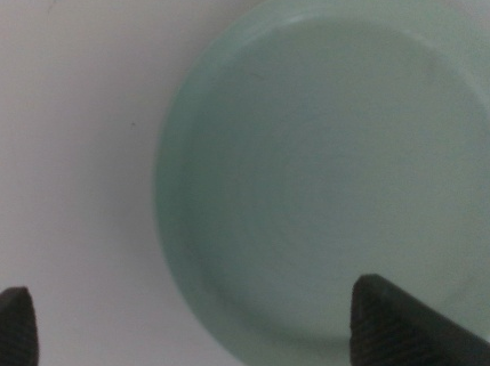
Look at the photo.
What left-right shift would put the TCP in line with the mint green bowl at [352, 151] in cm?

right 7.7 cm

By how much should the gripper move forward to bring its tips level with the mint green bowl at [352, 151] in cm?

13.4 cm

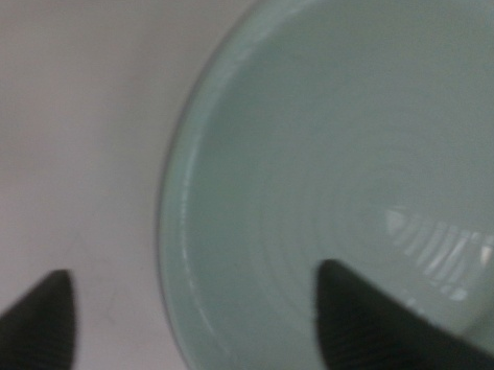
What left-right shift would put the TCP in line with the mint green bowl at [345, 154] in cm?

right 5.9 cm

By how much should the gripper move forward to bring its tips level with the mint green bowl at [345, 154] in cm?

7.5 cm

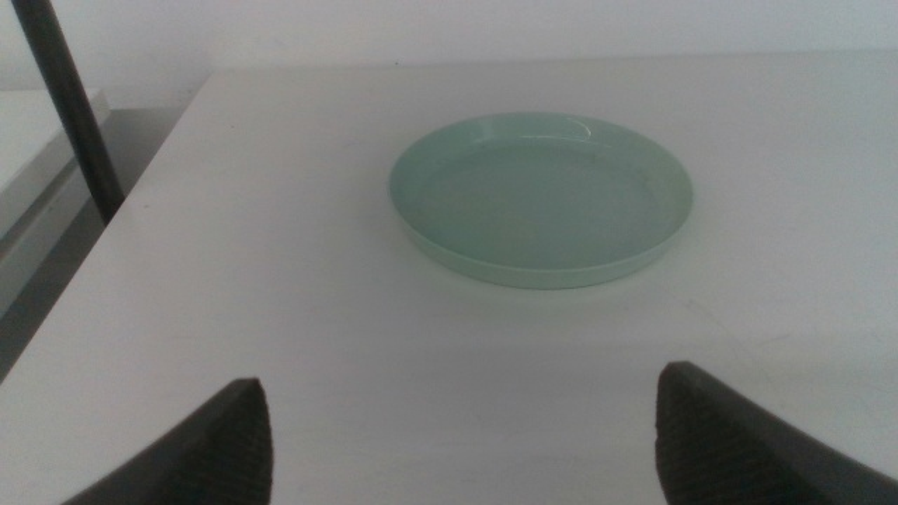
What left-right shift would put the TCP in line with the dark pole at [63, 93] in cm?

left 22.9 cm

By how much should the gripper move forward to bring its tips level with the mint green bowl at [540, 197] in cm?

30.0 cm

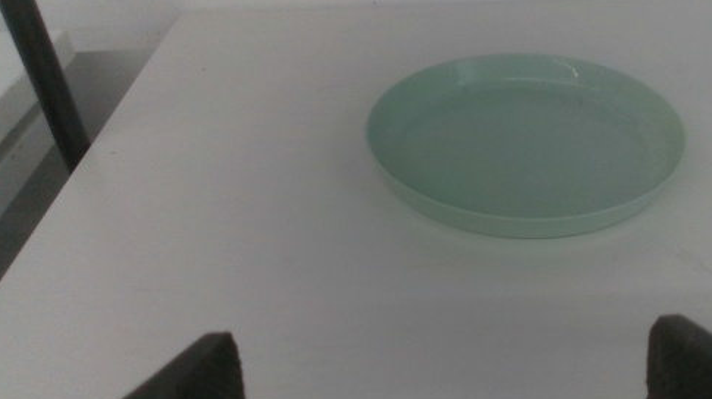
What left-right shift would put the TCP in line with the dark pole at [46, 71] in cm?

left 22.7 cm

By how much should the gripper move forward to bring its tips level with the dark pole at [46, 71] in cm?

29.2 cm

